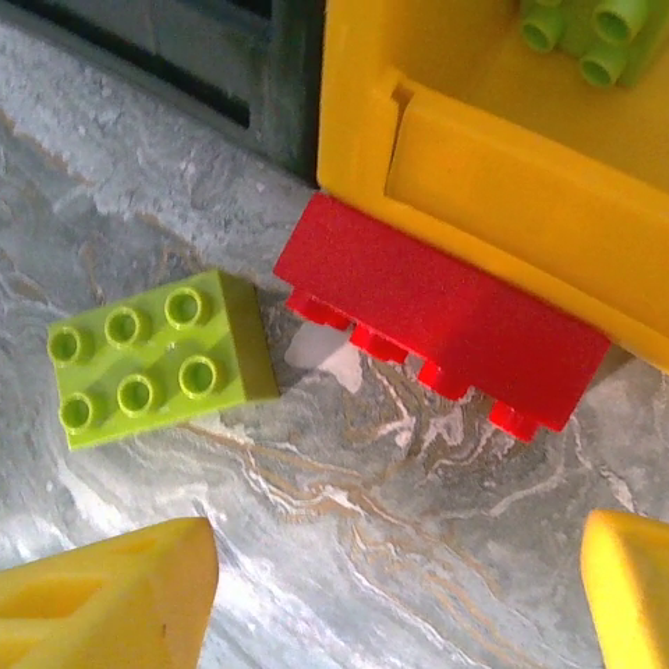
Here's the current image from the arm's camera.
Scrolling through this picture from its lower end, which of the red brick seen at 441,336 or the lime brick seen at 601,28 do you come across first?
the red brick

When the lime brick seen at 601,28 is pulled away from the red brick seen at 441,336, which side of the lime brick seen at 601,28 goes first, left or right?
right

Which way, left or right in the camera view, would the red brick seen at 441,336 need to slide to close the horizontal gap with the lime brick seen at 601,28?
right

